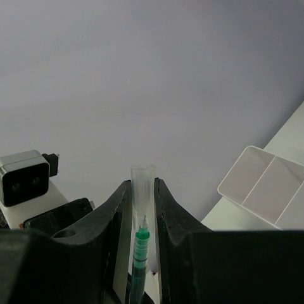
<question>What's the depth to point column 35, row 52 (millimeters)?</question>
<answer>510 mm</answer>
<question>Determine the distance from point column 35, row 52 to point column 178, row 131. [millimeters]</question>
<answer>349 mm</answer>
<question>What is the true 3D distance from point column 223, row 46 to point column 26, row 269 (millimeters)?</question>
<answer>612 mm</answer>
